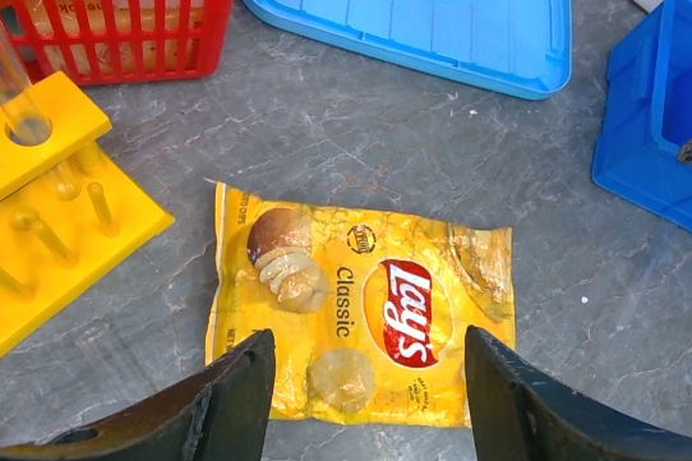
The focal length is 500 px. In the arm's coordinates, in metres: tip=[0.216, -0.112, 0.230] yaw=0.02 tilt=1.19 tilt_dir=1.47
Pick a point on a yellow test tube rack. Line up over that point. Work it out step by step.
Yellow test tube rack: pixel (42, 234)
Spot straight below the gripper: (287, 393)
Gap right in the picture ≈ -0.142 m
Gap up in the picture ≈ 0.079 m
Picture right, in the arm's axes = (cos(yaw), sin(yaw)) = (cos(0.02), sin(0.02)) = (1.000, 0.020)
Picture up, in the arm's axes = (-sin(yaw), cos(yaw)) = (-0.020, 1.000)
Move = gap right × picture right + gap up × picture up = -0.142 × (1.000, 0.020) + 0.079 × (-0.020, 1.000) = (-0.144, 0.076) m
Target = tip + move = (0.216, -0.112) + (-0.144, 0.076) = (0.072, -0.036) m
Length of the move = √((-0.144)² + 0.076²) = 0.163 m
Lined up to begin with (within 0.02 m)? 0.163 ≥ 0.02, so no
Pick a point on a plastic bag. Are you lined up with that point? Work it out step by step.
Plastic bag: pixel (369, 295)
Spot straight below the gripper: (287, 393)
Gap right in the picture ≈ 0.058 m
Gap up in the picture ≈ 0.073 m
Picture right, in the arm's axes = (cos(yaw), sin(yaw)) = (cos(0.02), sin(0.02)) = (1.000, 0.020)
Picture up, in the arm's axes = (-sin(yaw), cos(yaw)) = (-0.020, 1.000)
Move = gap right × picture right + gap up × picture up = 0.058 × (1.000, 0.020) + 0.073 × (-0.020, 1.000) = (0.057, 0.074) m
Target = tip + move = (0.216, -0.112) + (0.057, 0.074) = (0.273, -0.038) m
Length of the move = √(0.057² + 0.074²) = 0.093 m
Lined up (within 0.02 m)? 0.093 ≥ 0.02, so no
